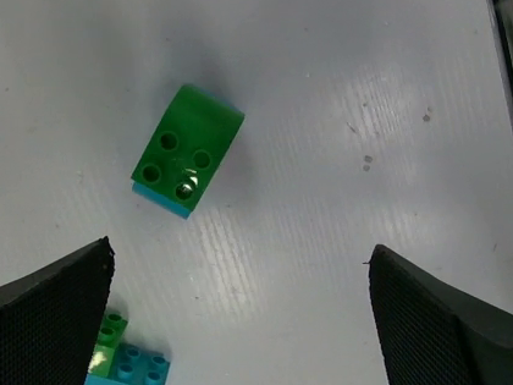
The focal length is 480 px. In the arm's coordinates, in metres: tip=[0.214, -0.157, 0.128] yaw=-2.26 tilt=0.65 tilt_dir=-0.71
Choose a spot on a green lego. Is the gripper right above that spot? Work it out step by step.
Green lego: at (187, 146)
Where the gripper would land: (246, 178)
Error right in the image ≈ -0.024 m
Error up in the image ≈ 0.026 m
Image right, in the arm's axes = (cos(yaw), sin(yaw)) = (cos(-2.26), sin(-2.26)) = (-0.636, -0.772)
Image up, in the arm's axes = (-sin(yaw), cos(yaw)) = (0.772, -0.636)
Move = error right × image right + error up × image up = -0.024 × (-0.636, -0.772) + 0.026 × (0.772, -0.636) = (0.035, 0.002) m
New position = tip + move = (0.214, -0.157) + (0.035, 0.002) = (0.249, -0.155) m
Distance to move = √(0.035² + 0.002²) = 0.035 m
Lined up (within 0.02 m)? 0.035 ≥ 0.02, so no
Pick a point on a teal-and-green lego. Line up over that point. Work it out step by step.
Teal-and-green lego: at (126, 373)
Where the gripper would land: (246, 178)
Error right in the image ≈ -0.066 m
Error up in the image ≈ -0.105 m
Image right, in the arm's axes = (cos(yaw), sin(yaw)) = (cos(-2.26), sin(-2.26)) = (-0.636, -0.772)
Image up, in the arm's axes = (-sin(yaw), cos(yaw)) = (0.772, -0.636)
Move = error right × image right + error up × image up = -0.066 × (-0.636, -0.772) + (-0.105) × (0.772, -0.636) = (-0.039, 0.118) m
New position = tip + move = (0.214, -0.157) + (-0.039, 0.118) = (0.175, -0.039) m
Distance to move = √((-0.039)² + 0.118²) = 0.124 m
Lined up already (within 0.02 m)? 0.124 ≥ 0.02, so no
